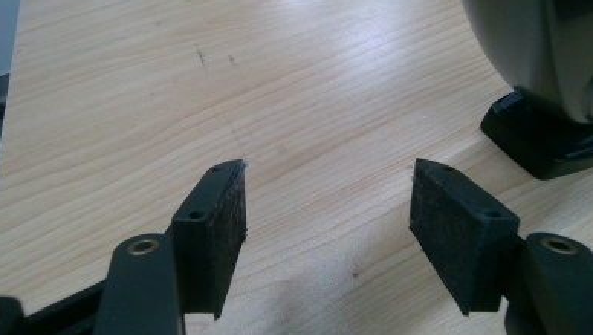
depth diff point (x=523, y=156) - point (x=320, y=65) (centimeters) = -7.1
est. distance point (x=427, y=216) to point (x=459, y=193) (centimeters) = 1.7
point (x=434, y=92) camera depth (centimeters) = 20.8
